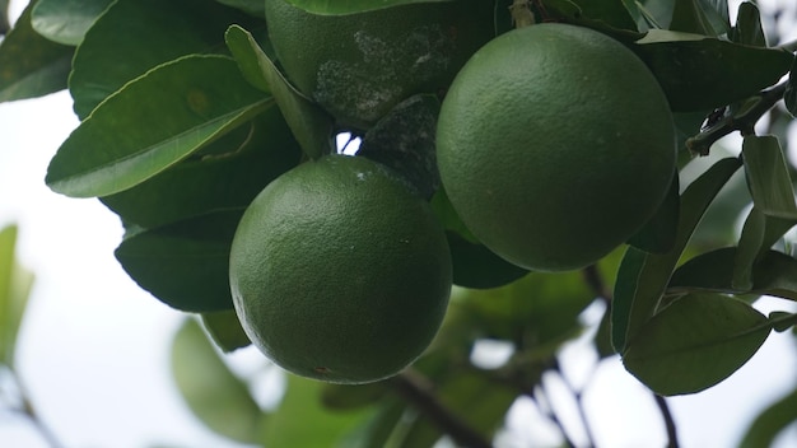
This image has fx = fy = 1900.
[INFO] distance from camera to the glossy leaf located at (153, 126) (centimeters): 78.7
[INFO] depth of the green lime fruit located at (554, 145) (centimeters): 67.4
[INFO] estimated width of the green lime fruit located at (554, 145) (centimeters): 8.8
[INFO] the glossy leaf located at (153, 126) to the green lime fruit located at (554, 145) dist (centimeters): 19.4
